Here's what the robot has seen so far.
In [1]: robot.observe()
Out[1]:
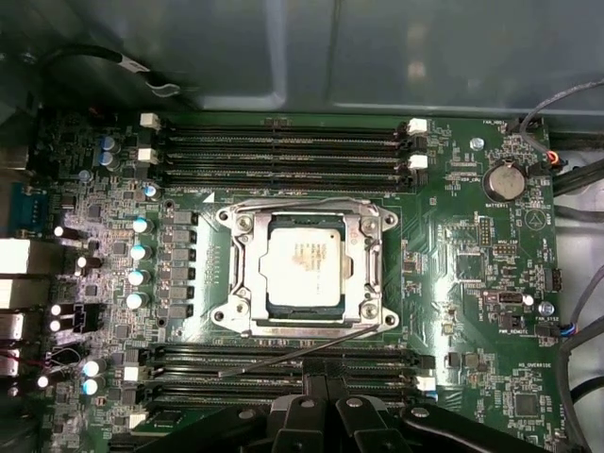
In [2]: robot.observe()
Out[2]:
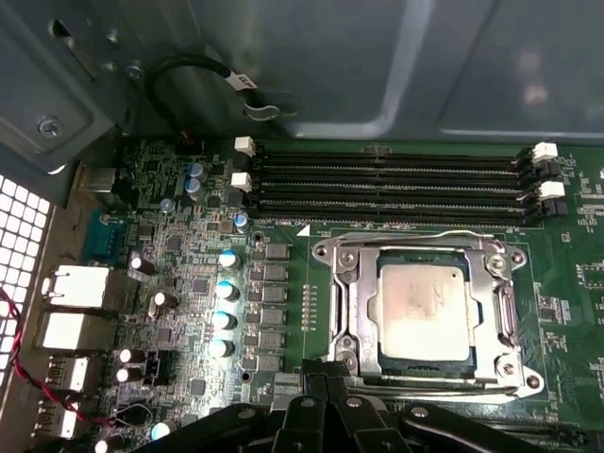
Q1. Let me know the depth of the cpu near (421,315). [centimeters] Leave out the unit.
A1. 16.5

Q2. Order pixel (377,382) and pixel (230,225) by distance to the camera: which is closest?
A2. pixel (377,382)

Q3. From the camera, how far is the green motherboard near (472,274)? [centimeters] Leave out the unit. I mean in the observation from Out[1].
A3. 20.9

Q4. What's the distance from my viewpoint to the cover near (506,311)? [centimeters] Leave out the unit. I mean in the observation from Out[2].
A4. 16.6

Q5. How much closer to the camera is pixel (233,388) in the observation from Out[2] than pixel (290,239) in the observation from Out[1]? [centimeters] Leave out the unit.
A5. 3.6

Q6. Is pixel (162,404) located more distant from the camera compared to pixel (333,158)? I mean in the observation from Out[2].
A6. No

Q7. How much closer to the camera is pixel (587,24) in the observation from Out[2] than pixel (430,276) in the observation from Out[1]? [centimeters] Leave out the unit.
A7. 7.9

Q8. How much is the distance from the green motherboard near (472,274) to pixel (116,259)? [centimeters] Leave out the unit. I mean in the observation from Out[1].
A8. 20.1

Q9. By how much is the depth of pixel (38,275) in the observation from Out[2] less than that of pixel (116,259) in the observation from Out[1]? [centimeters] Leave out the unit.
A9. 5.8

